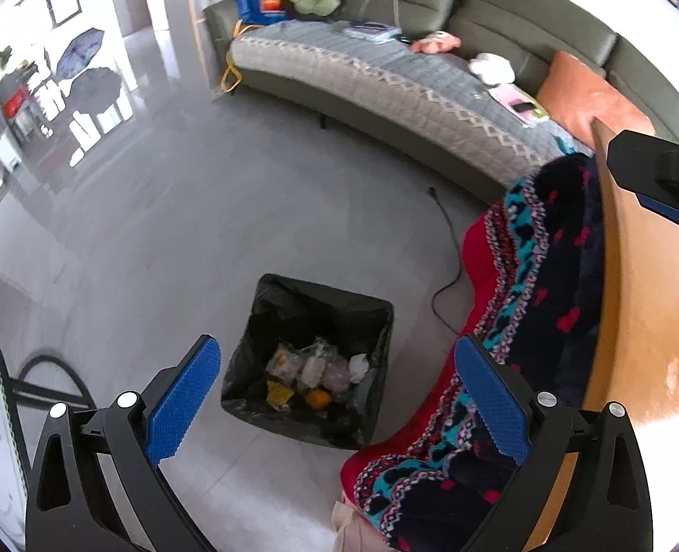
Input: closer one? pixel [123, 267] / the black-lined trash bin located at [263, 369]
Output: The black-lined trash bin located at [263, 369].
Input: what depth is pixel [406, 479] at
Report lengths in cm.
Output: 35.1 centimetres.
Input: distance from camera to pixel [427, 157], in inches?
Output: 36.2 inches.
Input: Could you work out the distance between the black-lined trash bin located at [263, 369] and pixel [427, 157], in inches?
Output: 33.2 inches.
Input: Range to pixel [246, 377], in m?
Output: 0.586 metres.
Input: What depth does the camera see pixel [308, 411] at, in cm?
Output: 71.0 centimetres.
